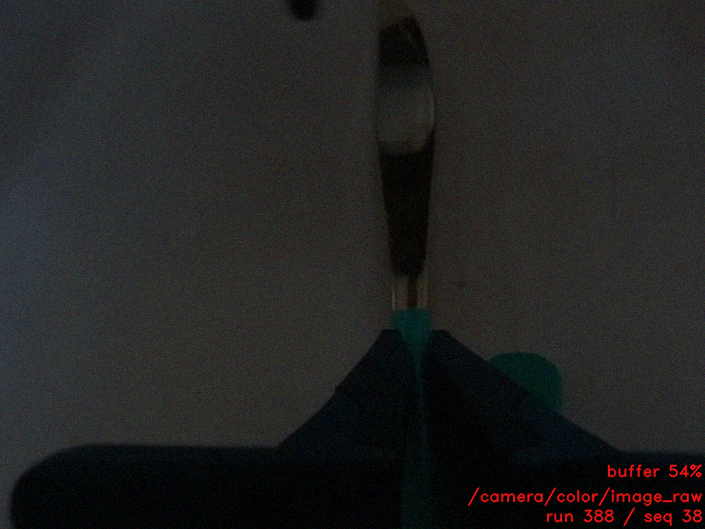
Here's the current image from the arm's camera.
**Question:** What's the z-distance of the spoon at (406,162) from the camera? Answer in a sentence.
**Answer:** The camera is separated from the spoon at (406,162) by 4.2 in.

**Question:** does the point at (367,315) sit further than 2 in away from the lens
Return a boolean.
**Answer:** true

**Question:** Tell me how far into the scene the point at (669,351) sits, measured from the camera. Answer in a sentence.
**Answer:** Looking through the camera, the point at (669,351) is about 3.1 in away.

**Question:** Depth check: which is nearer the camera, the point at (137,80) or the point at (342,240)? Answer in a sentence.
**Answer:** Comparing the point at (137,80) with the point at (342,240), the nearer to the camera is the point at (342,240).

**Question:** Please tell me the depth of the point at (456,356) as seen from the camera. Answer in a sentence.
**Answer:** The camera is separated from the point at (456,356) by 3.4 in.

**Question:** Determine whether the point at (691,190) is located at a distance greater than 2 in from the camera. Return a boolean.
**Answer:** true

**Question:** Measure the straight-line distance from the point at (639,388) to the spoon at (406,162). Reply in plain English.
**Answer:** Straight-line distance, the point at (639,388) to the spoon at (406,162): 2.5 in.

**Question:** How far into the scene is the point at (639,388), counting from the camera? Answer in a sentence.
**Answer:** The z-distance from the camera to the point at (639,388) is 3.1 in.

